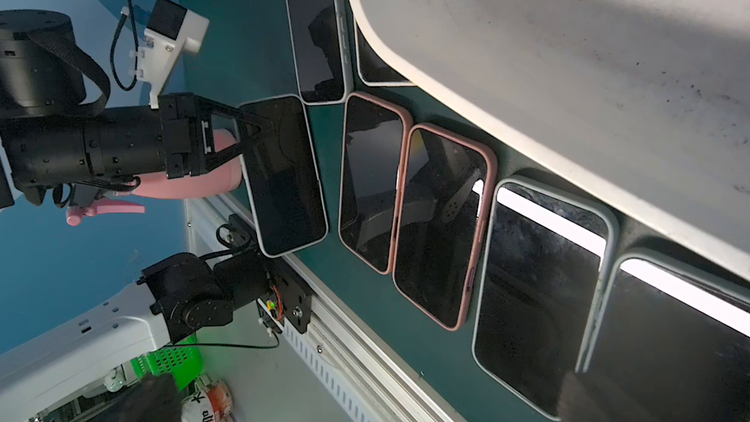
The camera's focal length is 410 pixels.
Compared with the fingertips, the pink-cased phone @ (480, 149) sits off to the side by 7.9 cm right.
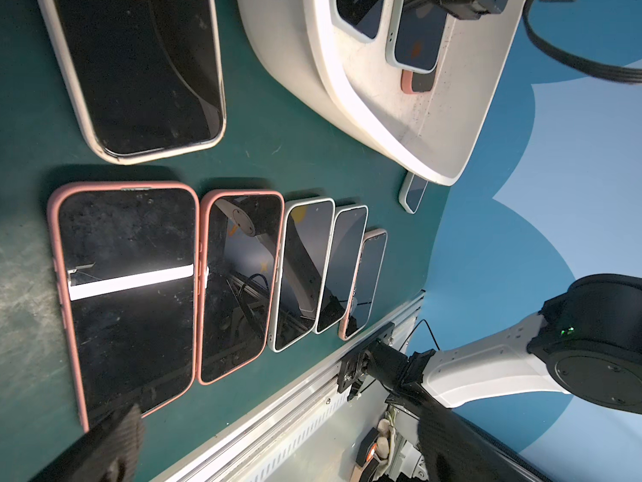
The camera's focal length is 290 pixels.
Compared with the fingertips, the top phone @ (134, 37) sits off to the side by 6.6 cm left.
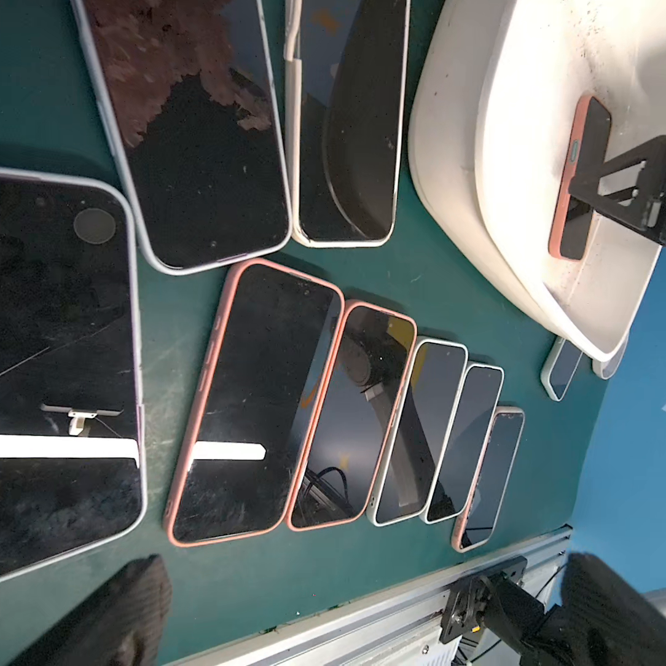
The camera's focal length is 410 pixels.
Compared with the fingertips, the top phone @ (348, 3) sits off to the side by 0.9 cm left.
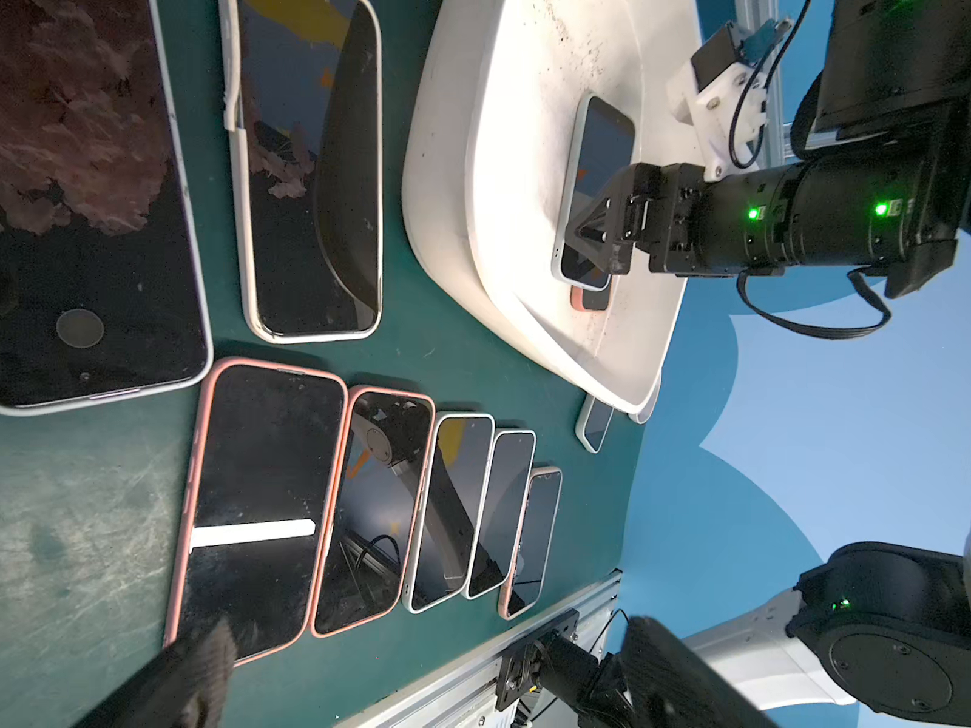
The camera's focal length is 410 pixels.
Compared with the fingertips, the pink-cased phone @ (228, 362) sits off to the side by 9.0 cm left.
